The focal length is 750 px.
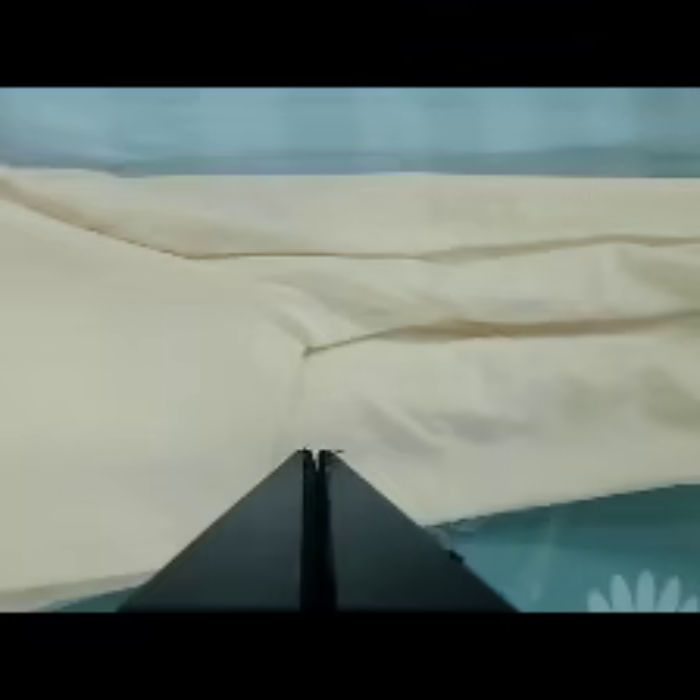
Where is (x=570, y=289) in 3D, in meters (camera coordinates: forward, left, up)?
(0.414, -0.134, 0.040)

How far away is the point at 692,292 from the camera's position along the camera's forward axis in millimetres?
459

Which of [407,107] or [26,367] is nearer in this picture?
[26,367]

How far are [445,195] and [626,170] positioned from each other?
13.8 centimetres

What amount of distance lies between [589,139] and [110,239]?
28.7cm

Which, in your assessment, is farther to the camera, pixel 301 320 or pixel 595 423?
pixel 595 423

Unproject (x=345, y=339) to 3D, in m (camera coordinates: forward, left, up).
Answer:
(0.347, -0.009, 0.011)

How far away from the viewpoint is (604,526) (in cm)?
40.3

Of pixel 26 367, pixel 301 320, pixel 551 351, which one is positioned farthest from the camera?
pixel 551 351

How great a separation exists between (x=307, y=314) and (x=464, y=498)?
0.388 feet

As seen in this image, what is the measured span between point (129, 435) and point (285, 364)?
0.245 feet

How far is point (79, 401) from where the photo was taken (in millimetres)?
290

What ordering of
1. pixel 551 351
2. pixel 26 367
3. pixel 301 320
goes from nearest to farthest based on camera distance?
pixel 26 367 < pixel 301 320 < pixel 551 351

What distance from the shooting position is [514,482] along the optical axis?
379 millimetres

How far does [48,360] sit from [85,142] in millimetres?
91

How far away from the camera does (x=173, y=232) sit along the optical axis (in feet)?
1.033

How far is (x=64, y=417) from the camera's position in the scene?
287 mm

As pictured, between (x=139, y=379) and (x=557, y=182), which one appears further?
(x=557, y=182)

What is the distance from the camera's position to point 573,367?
1.336 feet

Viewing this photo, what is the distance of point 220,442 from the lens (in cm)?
31.3

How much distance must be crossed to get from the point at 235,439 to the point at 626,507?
0.229m

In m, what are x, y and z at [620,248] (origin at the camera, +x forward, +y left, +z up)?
(0.436, -0.171, 0.066)

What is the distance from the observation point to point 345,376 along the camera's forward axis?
34.4cm
